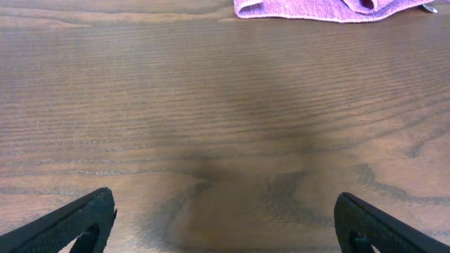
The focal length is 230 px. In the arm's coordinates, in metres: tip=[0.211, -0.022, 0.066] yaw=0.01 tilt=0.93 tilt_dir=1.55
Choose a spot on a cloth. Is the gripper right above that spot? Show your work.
Cloth: pixel (335, 10)
Spot straight below the gripper: (218, 226)
Error right in the picture ≈ 0.135 m
Error up in the picture ≈ 0.238 m
Picture right, in the arm's axes = (cos(yaw), sin(yaw)) = (cos(0.01), sin(0.01)) = (1.000, 0.010)
Picture up, in the arm's axes = (-sin(yaw), cos(yaw)) = (-0.010, 1.000)
Move = error right * picture right + error up * picture up = 0.135 * (1.000, 0.010) + 0.238 * (-0.010, 1.000) = (0.133, 0.239) m
New position = tip + move = (0.211, -0.022) + (0.133, 0.239) = (0.344, 0.217) m
Length of the move = sqrt(0.133^2 + 0.239^2) = 0.274 m
Lined up (within 0.02 m)? 0.274 >= 0.02, so no
